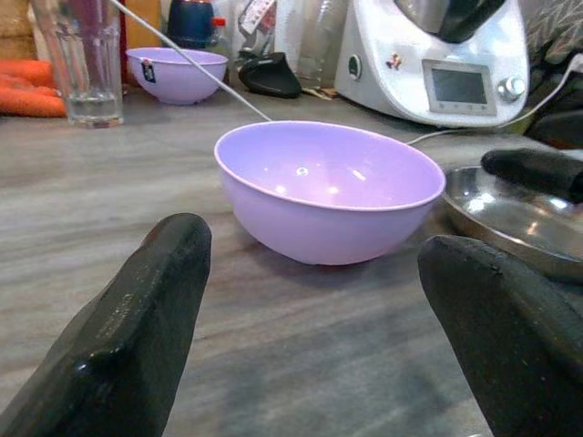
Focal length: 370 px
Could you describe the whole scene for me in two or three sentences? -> This looks like a kitchen counter with a wood-like grain, seen between two dark gripper fingers. A light purple bowl sits in the middle, with a shiny metal dish to its right. Further back are a clear glass, some carrots, another purple bowl and a white appliance with a small screen.
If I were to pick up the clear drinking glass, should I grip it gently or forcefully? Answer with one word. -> Gently
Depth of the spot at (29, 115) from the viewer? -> roughly 16.3 in
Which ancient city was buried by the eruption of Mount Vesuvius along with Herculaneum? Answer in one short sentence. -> Pompeii was buried along with Herculaneum in AD 79.
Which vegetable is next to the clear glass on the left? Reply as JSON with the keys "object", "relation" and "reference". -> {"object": "carrots", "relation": "next to", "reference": "clear glass"}
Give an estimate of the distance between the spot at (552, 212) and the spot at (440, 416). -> roughly 9.9 in
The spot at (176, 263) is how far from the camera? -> roughly 2.9 in
